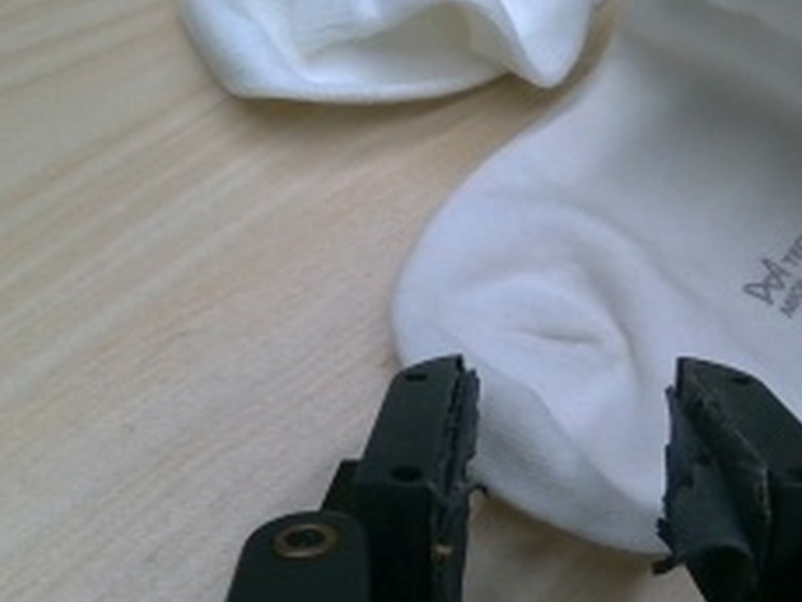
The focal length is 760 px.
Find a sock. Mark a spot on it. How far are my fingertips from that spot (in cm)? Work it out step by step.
Where the fingertips would meet: pixel (572, 435), depth ≈ 11.4 cm
Sock: pixel (320, 33), depth ≈ 15.3 cm
Forward = object depth - fingertip depth = 15.3 - 11.4 = 3.9 cm
Right of the fingertips ≈ -4.8 cm
Down from the fingertips ≈ -7.9 cm
Total distance = sqrt(forward^2 + right^2 + down^2) = sqrt(3.9^2 + (-4.8)^2 + (-7.9)^2) = 10.0 cm
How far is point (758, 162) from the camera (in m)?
0.152
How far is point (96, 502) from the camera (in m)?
0.113
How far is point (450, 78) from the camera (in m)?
0.159
